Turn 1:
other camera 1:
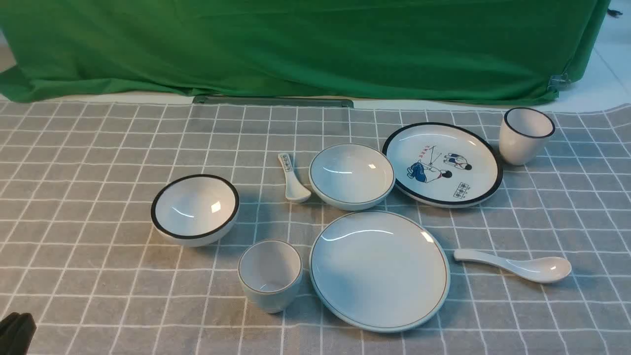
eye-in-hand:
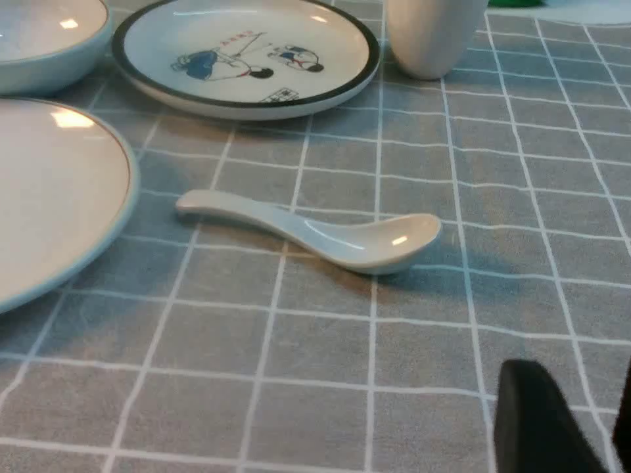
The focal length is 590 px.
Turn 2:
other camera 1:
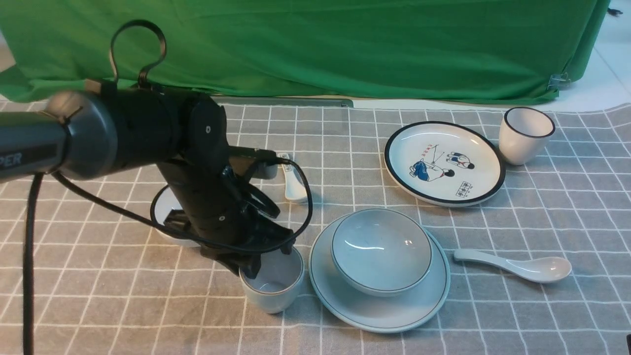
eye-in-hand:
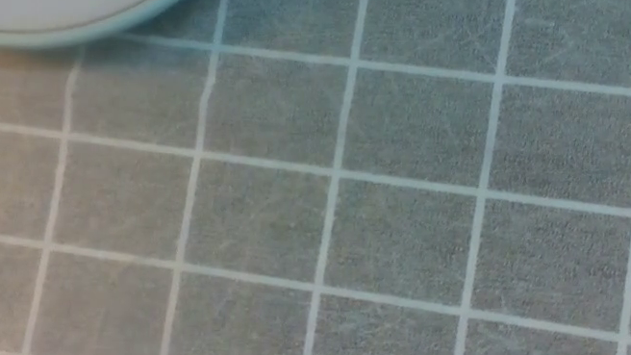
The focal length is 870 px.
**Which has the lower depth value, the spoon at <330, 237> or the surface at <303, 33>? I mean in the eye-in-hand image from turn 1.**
spoon at <330, 237>

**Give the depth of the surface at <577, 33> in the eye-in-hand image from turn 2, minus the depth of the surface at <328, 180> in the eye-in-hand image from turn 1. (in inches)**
-3.0

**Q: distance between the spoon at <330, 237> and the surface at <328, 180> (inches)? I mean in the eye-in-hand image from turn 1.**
2.4

